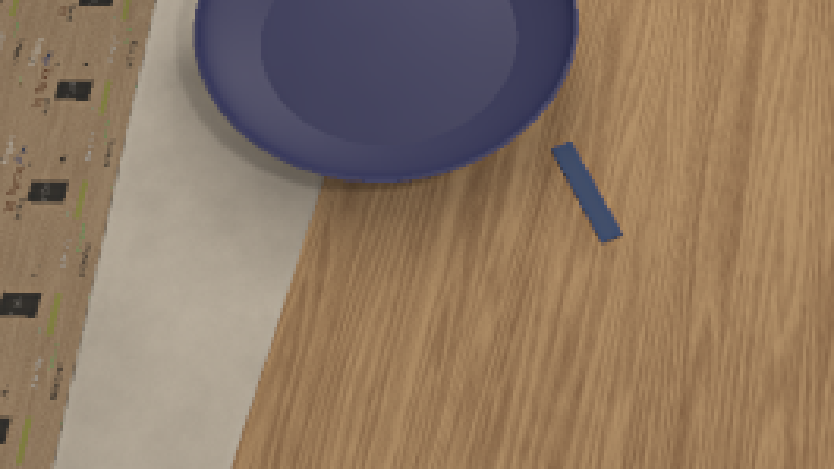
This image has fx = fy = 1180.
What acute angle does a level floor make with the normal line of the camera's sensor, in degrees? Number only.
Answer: 63
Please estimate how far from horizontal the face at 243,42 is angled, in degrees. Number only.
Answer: 23
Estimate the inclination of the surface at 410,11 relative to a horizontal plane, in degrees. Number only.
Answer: 0
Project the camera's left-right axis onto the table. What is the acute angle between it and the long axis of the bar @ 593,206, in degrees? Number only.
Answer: 68
